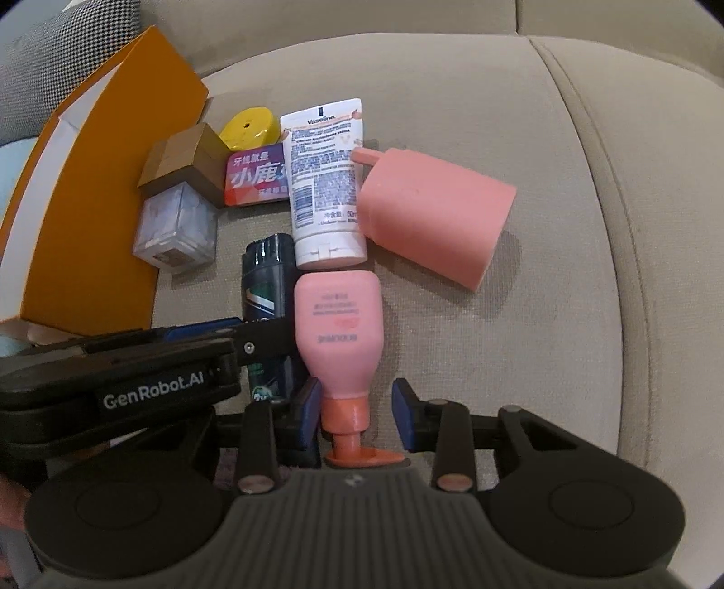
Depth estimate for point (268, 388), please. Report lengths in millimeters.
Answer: 142 mm
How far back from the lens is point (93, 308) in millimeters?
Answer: 170 mm
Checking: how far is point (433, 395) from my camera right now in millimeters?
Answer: 166 mm
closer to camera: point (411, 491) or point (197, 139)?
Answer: point (411, 491)
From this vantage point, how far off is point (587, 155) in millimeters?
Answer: 181 mm
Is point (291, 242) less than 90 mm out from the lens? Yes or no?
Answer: no
